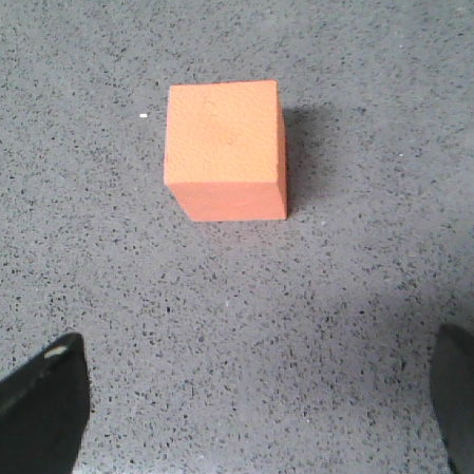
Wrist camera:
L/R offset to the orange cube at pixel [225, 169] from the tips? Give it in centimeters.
left: 2.1 cm
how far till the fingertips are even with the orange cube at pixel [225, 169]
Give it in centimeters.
16.4 cm
